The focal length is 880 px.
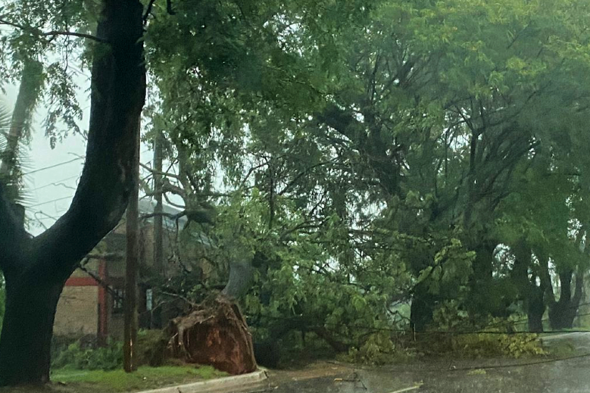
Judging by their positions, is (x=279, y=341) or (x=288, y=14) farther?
(x=279, y=341)

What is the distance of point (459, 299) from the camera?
2873cm

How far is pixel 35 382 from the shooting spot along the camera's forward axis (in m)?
14.4

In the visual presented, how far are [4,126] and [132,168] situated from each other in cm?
491

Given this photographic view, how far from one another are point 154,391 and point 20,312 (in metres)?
3.16

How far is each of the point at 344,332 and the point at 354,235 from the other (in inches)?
111

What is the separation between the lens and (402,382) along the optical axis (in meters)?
18.5

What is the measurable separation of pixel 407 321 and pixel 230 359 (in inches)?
412

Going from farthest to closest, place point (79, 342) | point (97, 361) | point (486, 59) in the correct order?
point (79, 342)
point (486, 59)
point (97, 361)

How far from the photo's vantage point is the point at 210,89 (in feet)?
41.4

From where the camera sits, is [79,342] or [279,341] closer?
[279,341]

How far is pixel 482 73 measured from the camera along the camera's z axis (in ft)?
84.5

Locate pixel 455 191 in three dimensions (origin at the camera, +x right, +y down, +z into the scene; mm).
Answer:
(5457, -184, 29868)

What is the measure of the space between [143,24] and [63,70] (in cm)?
218

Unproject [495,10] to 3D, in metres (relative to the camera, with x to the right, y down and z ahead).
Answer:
(5.95, -5.50, 25.92)

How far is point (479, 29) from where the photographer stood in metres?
25.6

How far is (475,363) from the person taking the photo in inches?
959

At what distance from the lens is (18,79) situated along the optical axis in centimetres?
1443

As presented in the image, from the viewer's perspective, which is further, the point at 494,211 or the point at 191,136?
the point at 494,211

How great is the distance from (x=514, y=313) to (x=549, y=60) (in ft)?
33.1

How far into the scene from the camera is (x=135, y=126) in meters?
14.0

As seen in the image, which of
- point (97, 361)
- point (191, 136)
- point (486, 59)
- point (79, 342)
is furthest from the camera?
point (79, 342)

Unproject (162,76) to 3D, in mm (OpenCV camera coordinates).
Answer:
(-2021, -1837, 13274)
